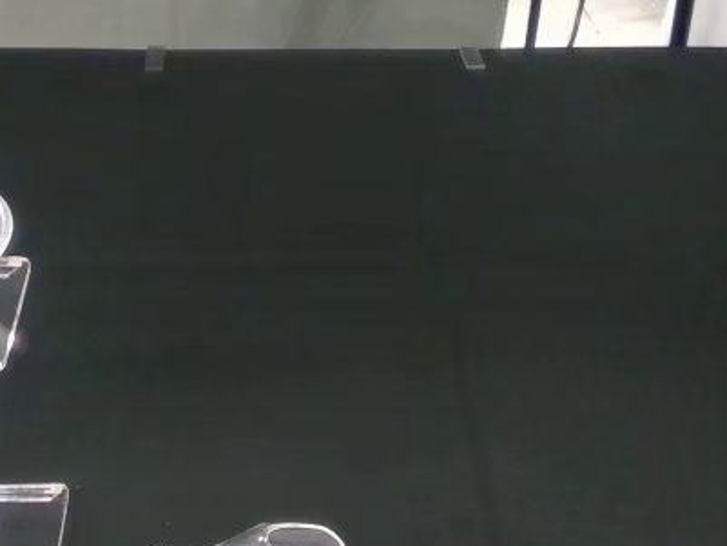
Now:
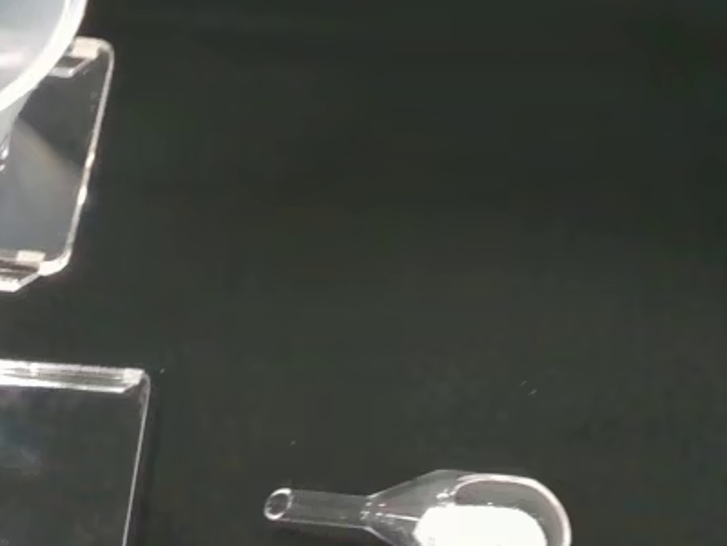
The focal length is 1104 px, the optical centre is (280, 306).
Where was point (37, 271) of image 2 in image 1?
out of view
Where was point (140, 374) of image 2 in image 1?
[62, 486]
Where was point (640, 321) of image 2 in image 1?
[405, 431]
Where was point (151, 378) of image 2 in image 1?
[69, 489]
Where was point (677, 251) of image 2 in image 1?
[431, 385]
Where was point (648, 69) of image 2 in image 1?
[415, 271]
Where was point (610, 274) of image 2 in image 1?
[385, 403]
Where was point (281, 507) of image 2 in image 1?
out of view
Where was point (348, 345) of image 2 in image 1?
[206, 459]
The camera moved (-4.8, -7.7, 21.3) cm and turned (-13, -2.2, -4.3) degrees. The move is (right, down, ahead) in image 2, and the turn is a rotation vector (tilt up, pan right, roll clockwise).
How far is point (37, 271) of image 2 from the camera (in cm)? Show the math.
In image 1: out of view, so can't triangulate
Estimated depth ≈ 24.2 cm
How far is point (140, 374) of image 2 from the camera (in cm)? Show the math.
In image 1: (62, 486)
Lens distortion: small
With the camera's turn undone = (62, 486) rotated by (13, 2.2, 4.3) degrees = (104, 219)
Shift in y = 219 − 374 = -155 px
Pixels from centre = 219 − 306 = -87 px
Depth = (focal length × move down − pixels from centre × move ahead) / shift = (1104 × (-7.7) − (-87) × 21.3) / (-155) = (-8500.8 − (-1853.1)) / (-155) = -6647.7 / (-155) = 42.9 cm
